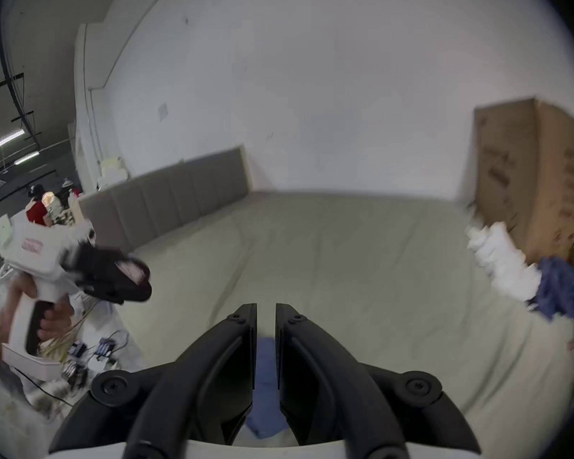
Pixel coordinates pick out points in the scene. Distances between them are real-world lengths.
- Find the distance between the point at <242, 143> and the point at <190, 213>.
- 69.8 cm
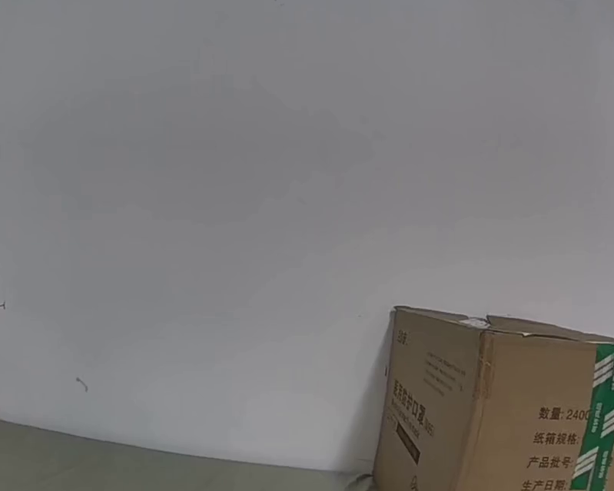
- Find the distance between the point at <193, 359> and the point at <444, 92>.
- 110.5 cm
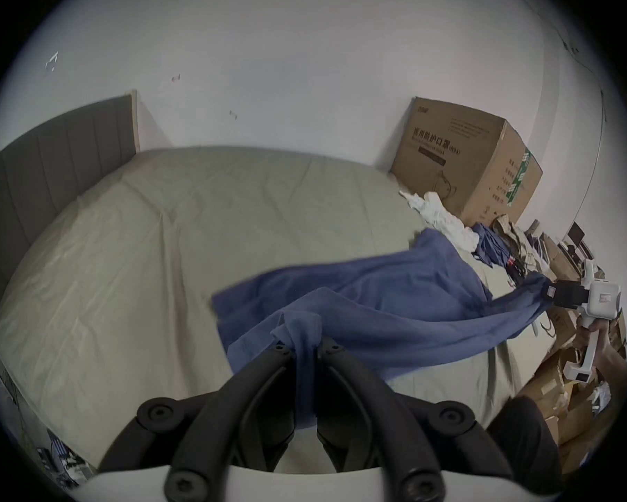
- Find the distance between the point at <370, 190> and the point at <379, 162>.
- 48.9 cm
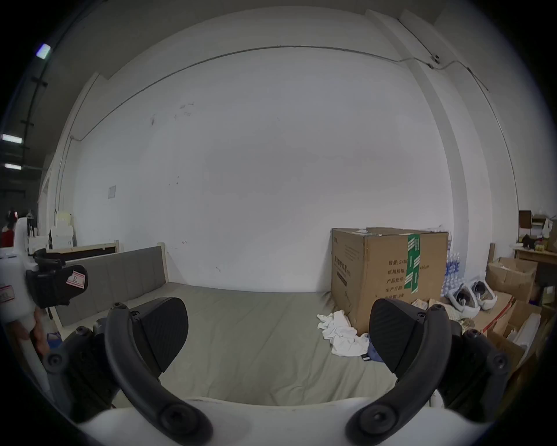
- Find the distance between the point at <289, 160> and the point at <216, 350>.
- 128.8 cm
